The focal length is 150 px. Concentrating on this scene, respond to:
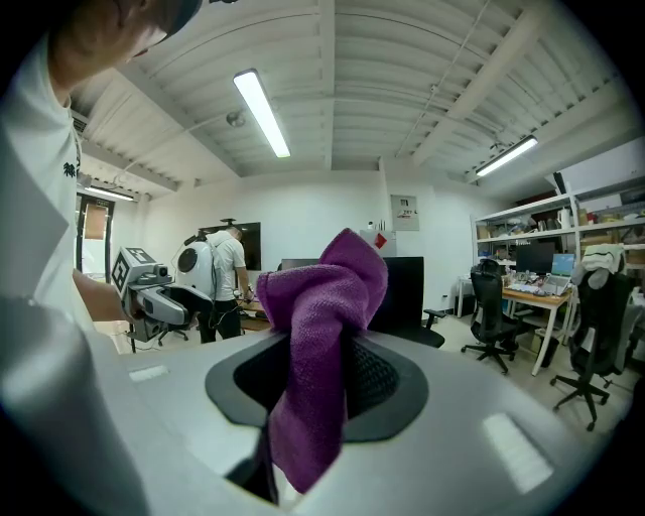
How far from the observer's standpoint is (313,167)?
2.326 m

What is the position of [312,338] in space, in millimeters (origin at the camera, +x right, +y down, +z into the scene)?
(-5, 45, 74)

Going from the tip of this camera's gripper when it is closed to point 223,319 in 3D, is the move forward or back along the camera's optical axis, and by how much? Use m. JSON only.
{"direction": "forward", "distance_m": 0.949}

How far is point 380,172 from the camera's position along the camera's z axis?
2.250 metres

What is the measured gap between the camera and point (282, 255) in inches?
91.00

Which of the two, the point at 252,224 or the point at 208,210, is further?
the point at 208,210

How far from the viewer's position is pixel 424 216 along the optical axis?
2.058 meters

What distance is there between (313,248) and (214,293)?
1515 mm

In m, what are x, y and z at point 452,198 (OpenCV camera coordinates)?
(2.362, -1.018, 2.139)

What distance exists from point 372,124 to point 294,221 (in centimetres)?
173.7

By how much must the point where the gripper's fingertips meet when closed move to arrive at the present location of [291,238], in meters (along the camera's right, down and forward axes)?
(-0.453, -0.300, 2.204)

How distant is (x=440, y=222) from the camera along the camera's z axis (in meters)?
2.089

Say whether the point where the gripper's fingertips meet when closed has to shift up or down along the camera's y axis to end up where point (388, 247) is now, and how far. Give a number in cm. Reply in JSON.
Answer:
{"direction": "up", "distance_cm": 13.5}

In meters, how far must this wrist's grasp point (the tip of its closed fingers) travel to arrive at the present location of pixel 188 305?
0.256

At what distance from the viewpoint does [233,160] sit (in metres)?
2.057

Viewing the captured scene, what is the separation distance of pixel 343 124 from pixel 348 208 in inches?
46.51

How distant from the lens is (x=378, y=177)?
7.524ft

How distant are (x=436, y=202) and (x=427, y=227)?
0.542 metres

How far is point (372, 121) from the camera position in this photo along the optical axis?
4.749 ft

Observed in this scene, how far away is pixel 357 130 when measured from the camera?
1625 millimetres

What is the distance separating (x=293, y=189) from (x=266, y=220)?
66.1 cm

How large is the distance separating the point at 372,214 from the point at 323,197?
2.712 ft

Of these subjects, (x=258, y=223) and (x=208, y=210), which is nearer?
(x=258, y=223)

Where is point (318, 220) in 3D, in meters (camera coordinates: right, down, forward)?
(-0.038, -0.527, 2.301)

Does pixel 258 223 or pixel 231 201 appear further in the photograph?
pixel 231 201
